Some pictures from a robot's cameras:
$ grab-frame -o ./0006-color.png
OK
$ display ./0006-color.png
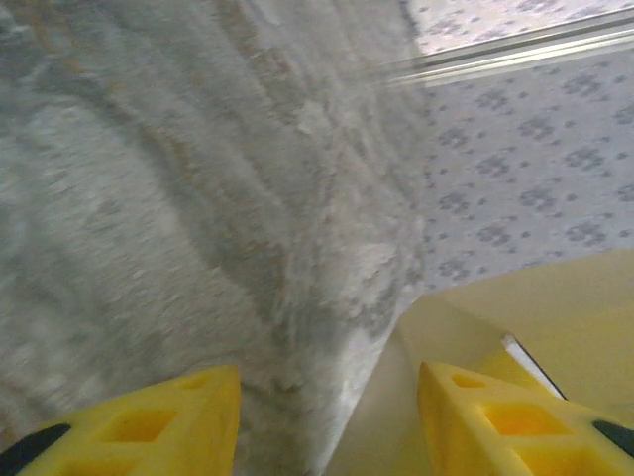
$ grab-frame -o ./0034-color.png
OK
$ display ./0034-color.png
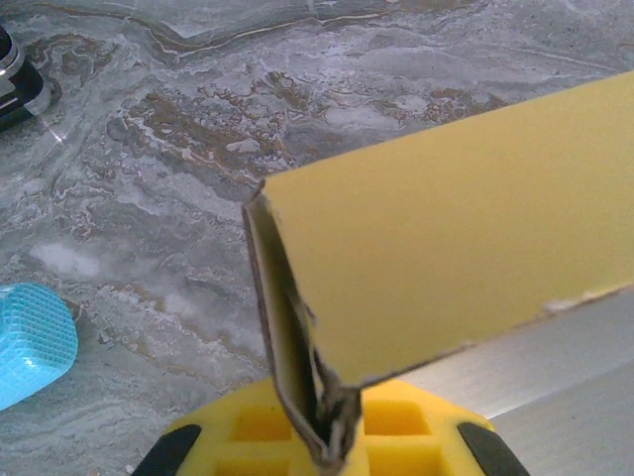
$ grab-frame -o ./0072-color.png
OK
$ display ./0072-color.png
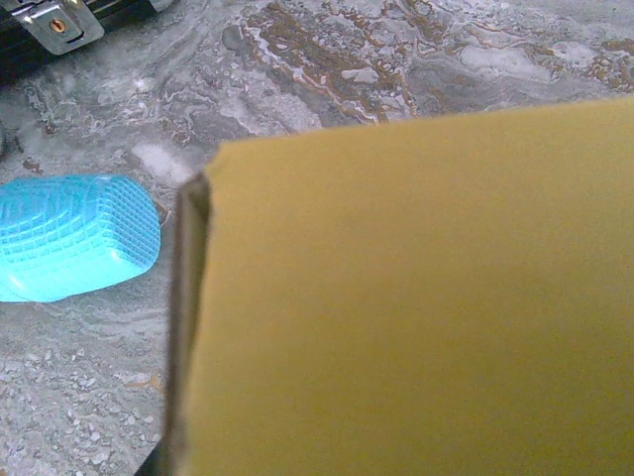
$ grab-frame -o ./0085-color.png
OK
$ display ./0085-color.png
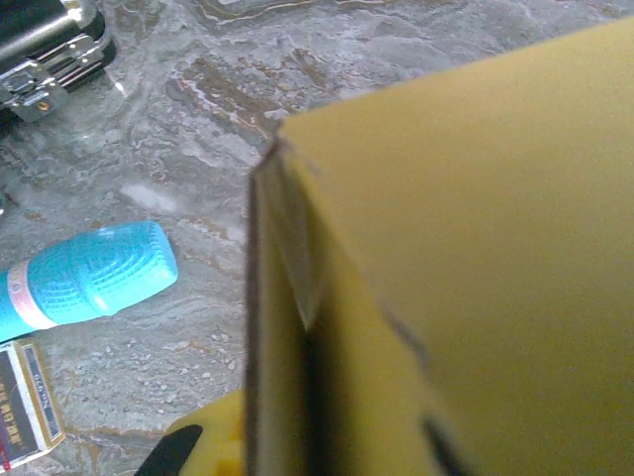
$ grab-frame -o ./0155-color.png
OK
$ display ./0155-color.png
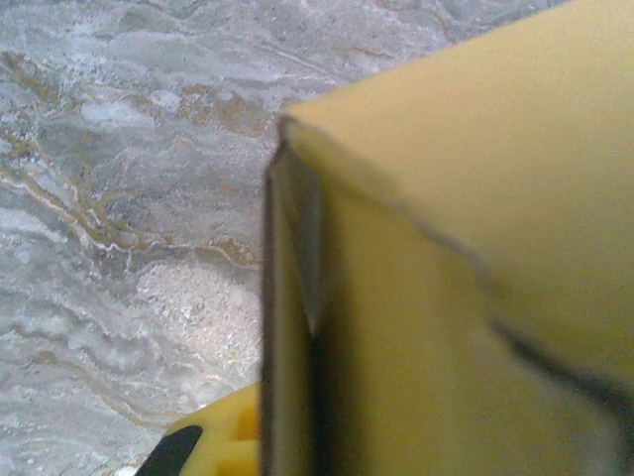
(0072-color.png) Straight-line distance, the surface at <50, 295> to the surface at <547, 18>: 23 centimeters.
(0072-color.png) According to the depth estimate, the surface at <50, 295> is 13 centimeters from the camera.
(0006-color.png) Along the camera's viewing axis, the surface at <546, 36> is 61 centimeters out.
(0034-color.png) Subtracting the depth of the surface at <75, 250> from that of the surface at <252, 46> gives 5 centimeters.
